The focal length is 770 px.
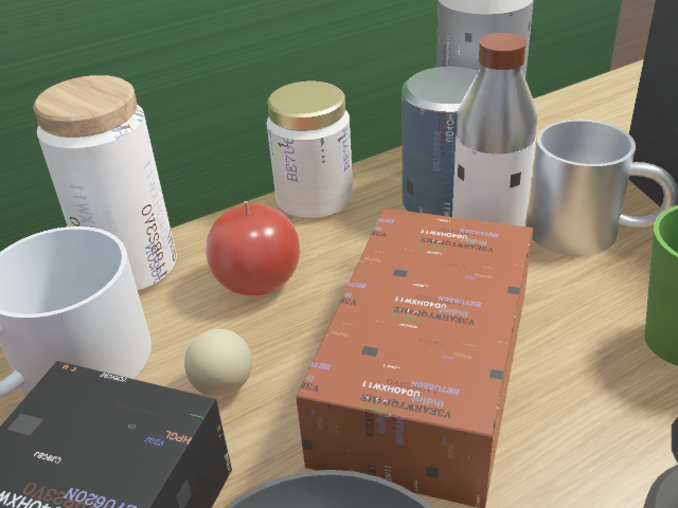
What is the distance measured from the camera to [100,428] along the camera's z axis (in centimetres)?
39.7

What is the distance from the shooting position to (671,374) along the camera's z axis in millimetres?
489

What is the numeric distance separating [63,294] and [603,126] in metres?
0.421

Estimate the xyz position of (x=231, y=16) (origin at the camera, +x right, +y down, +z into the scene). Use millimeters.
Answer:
(-123, -271, 874)

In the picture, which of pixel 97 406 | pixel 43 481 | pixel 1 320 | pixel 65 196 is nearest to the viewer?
pixel 43 481

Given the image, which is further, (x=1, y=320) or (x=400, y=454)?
(x=1, y=320)

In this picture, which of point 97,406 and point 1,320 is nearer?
point 97,406

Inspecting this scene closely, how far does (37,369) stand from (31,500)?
0.416ft

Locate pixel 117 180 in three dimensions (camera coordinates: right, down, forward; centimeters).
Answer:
(-15.0, -5.0, 51.9)

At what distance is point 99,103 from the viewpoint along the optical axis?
503mm

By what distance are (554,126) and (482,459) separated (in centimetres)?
29.8

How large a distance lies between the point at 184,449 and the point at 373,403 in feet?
0.324

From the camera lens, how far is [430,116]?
56.8 cm

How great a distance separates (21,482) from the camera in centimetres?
37.2

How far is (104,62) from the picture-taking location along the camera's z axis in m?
0.825

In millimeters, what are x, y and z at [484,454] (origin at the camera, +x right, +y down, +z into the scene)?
(74, 102, 390)

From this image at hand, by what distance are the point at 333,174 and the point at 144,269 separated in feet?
0.547

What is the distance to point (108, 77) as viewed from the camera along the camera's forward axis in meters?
0.534

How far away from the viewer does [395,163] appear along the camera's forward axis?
27.99 inches

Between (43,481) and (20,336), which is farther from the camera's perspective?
(20,336)

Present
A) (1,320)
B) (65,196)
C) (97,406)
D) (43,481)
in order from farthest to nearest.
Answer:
1. (65,196)
2. (1,320)
3. (97,406)
4. (43,481)

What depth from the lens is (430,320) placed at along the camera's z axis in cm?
44.9

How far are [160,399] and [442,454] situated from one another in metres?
0.152
